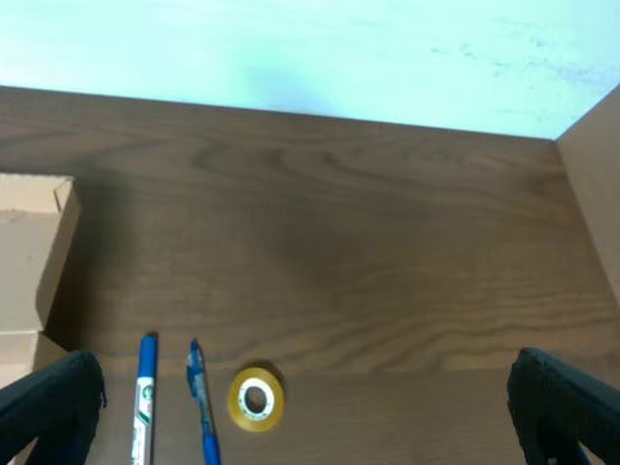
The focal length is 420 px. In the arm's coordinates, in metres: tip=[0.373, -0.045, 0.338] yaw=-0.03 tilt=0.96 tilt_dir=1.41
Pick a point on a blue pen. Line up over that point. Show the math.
Blue pen: at (195, 367)
Going straight down, the gripper lands at: (235, 446)
Error right in the image ≈ -0.045 m
Error up in the image ≈ 0.070 m
Image right, in the arm's axes = (cos(yaw), sin(yaw)) = (cos(-0.03), sin(-0.03)) = (1.000, -0.030)
Image up, in the arm's axes = (-sin(yaw), cos(yaw)) = (0.030, 1.000)
Move = error right · image right + error up · image up = -0.045 · (1.000, -0.030) + 0.070 · (0.030, 1.000) = (-0.043, 0.071) m
Goal = tip + move = (0.373, -0.045) + (-0.043, 0.071) = (0.330, 0.026) m
Length of the move = √((-0.043)² + 0.071²) = 0.083 m
Lined up to begin with (within 0.02 m)? 0.083 ≥ 0.02, so no
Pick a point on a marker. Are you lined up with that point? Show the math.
Marker: at (146, 373)
Going straight down, the gripper lands at: (235, 446)
Error right in the image ≈ -0.090 m
Error up in the image ≈ 0.059 m
Image right, in the arm's axes = (cos(yaw), sin(yaw)) = (cos(-0.03), sin(-0.03)) = (1.000, -0.030)
Image up, in the arm's axes = (-sin(yaw), cos(yaw)) = (0.030, 1.000)
Move = error right · image right + error up · image up = -0.090 · (1.000, -0.030) + 0.059 · (0.030, 1.000) = (-0.088, 0.062) m
Goal = tip + move = (0.373, -0.045) + (-0.088, 0.062) = (0.285, 0.017) m
Length of the move = √((-0.088)² + 0.062²) = 0.108 m
Lined up (within 0.02 m)? 0.108 ≥ 0.02, so no
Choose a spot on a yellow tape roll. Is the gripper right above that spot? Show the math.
Yellow tape roll: at (256, 419)
Going straight down, the gripper lands at: (235, 446)
Error right in the image ≈ 0.016 m
Error up in the image ≈ 0.023 m
Image right, in the arm's axes = (cos(yaw), sin(yaw)) = (cos(-0.03), sin(-0.03)) = (1.000, -0.030)
Image up, in the arm's axes = (-sin(yaw), cos(yaw)) = (0.030, 1.000)
Move = error right · image right + error up · image up = 0.016 · (1.000, -0.030) + 0.023 · (0.030, 1.000) = (0.017, 0.023) m
Goal = tip + move = (0.373, -0.045) + (0.017, 0.023) = (0.390, -0.022) m
Length of the move = √(0.017² + 0.023²) = 0.029 m
Lined up (within 0.02 m)? 0.029 ≥ 0.02, so no
